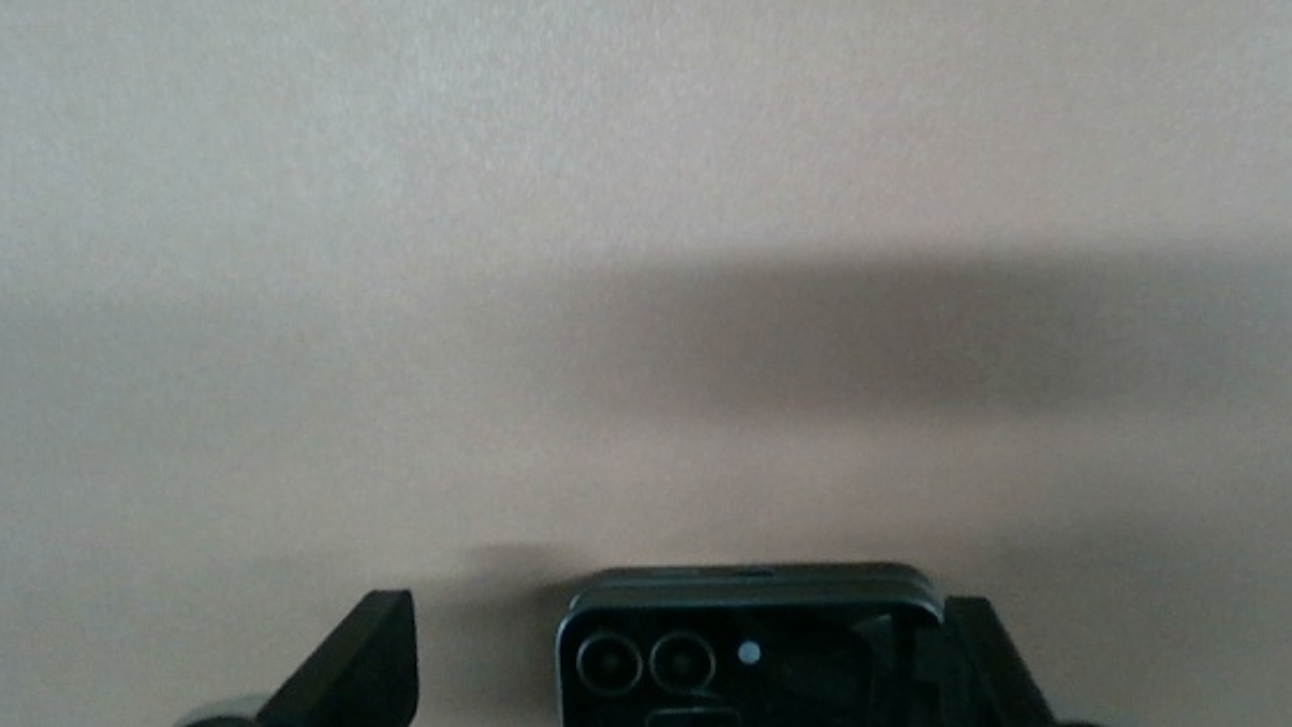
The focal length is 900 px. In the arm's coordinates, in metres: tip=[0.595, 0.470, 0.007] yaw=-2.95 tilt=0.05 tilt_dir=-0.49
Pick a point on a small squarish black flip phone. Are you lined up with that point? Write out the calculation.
Small squarish black flip phone: pixel (755, 705)
Spot straight below the gripper: (687, 619)
Offset right in the picture ≈ 0.013 m
Offset up in the picture ≈ -0.018 m
Picture right, in the arm's axes = (cos(yaw), sin(yaw)) = (cos(-2.95), sin(-2.95)) = (-0.982, -0.190)
Picture up, in the arm's axes = (-sin(yaw), cos(yaw)) = (0.190, -0.982)
Move = offset right * picture right + offset up * picture up = 0.013 * (-0.982, -0.190) + (-0.018) * (0.190, -0.982) = (-0.016, 0.015) m
Goal = tip + move = (0.595, 0.470) + (-0.016, 0.015) = (0.579, 0.485) m
Distance to move = sqrt((-0.016)^2 + 0.015^2) = 0.022 m
Lined up (within 0.02 m)? 0.022 >= 0.02, so no
